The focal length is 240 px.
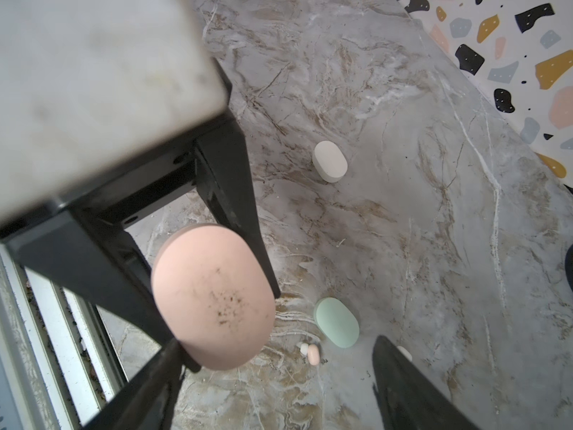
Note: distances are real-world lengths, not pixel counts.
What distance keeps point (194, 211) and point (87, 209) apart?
0.858 feet

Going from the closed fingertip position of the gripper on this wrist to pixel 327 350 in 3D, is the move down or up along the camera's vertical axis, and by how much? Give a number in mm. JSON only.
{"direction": "down", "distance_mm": 112}

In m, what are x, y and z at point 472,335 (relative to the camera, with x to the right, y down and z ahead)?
(0.256, 0.156, 0.340)

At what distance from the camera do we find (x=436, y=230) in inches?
14.82

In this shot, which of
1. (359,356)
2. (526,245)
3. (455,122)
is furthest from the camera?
(455,122)

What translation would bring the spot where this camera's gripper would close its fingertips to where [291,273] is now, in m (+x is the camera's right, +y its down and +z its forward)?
(0.010, 0.025, 0.236)

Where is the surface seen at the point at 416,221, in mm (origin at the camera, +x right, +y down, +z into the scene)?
(199, 10, 375)

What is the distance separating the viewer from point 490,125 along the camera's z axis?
1.458 feet

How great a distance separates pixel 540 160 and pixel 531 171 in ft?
0.108

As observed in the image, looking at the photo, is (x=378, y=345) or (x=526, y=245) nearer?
(x=378, y=345)

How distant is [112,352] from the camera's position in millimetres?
281

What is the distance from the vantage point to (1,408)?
249 millimetres

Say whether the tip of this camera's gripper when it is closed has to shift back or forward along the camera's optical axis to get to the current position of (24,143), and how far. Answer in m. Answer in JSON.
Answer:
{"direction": "back", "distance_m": 0.051}

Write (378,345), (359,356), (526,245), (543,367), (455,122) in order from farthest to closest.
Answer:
(455,122), (526,245), (543,367), (359,356), (378,345)

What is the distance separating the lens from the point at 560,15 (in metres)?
0.366

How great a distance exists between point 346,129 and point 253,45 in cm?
22.1

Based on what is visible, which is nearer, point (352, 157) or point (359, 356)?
point (359, 356)

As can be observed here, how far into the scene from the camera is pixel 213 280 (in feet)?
0.300

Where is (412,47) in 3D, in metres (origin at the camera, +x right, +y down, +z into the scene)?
(0.245, -0.307, 0.476)

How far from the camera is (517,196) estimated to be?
41.3cm

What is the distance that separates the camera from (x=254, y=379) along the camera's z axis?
0.954 feet

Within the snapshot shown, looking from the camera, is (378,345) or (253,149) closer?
(378,345)

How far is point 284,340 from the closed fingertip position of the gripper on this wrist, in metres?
0.235

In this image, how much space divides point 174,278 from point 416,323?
35.1 centimetres

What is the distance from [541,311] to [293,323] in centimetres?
36.7

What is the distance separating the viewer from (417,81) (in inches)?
17.87

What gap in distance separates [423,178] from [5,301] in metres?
0.589
